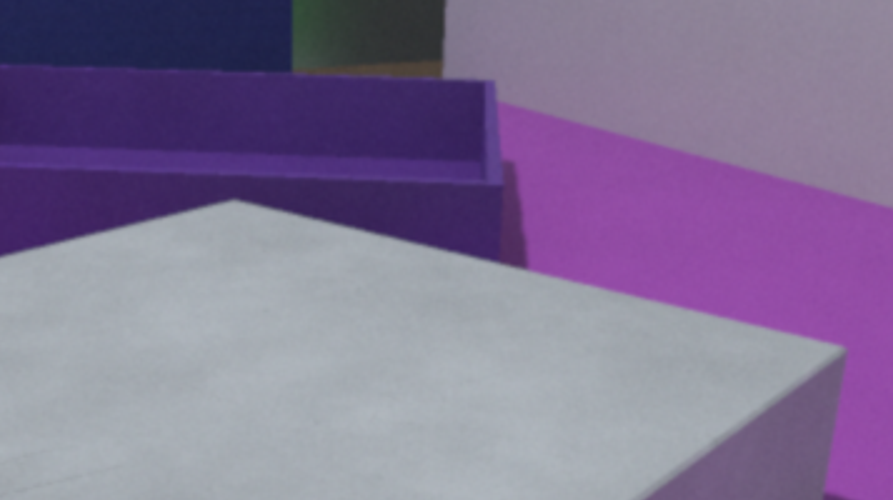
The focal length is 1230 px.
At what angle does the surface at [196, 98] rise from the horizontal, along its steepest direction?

~90 degrees

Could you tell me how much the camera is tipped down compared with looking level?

~16 degrees

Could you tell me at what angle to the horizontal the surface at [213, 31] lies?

~90 degrees

